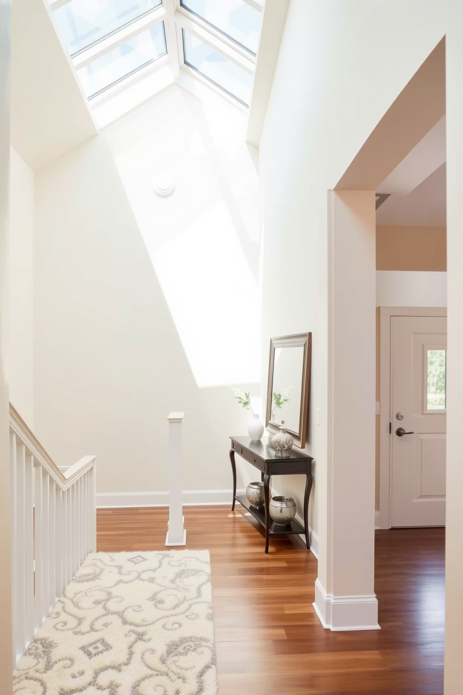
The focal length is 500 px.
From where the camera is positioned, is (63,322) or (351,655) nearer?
(351,655)

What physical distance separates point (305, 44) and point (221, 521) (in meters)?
4.00

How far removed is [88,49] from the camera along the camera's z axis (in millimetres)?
4613

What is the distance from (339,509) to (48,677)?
161 cm

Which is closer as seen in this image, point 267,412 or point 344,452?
point 344,452

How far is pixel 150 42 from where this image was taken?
4992 mm

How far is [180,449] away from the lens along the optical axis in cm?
404

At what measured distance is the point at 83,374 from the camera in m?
5.45

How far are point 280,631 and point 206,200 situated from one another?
4373 mm

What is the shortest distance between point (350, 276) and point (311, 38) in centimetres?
168

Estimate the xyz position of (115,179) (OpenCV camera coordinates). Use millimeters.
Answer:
(-1284, -1863, 5547)

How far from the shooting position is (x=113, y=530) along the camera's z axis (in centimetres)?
454

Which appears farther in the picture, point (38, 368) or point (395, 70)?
point (38, 368)

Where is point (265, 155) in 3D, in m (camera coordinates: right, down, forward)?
(0.36, -2.02, 5.29)

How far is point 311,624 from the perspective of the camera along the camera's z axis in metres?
2.75

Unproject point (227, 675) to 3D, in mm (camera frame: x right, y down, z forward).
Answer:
(-18, 1494, 2283)

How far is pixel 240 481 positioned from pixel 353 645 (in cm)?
306

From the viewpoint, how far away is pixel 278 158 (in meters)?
4.59

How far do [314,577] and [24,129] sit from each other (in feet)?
15.3

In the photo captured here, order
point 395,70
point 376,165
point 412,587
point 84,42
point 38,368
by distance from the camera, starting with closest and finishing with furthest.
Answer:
point 395,70 < point 376,165 < point 412,587 < point 84,42 < point 38,368

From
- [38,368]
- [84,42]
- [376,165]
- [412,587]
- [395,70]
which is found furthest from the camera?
[38,368]

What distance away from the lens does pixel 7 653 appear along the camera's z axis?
1489mm

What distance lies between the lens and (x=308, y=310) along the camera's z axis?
3.82m
